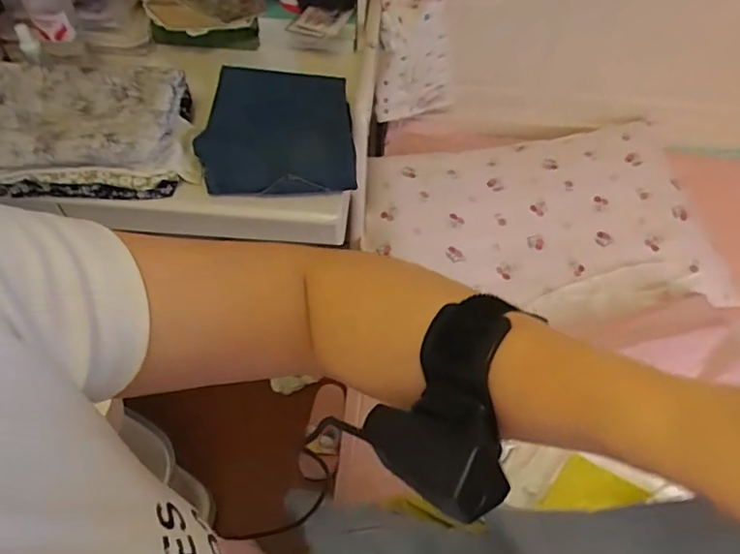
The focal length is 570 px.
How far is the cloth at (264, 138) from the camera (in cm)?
94.9
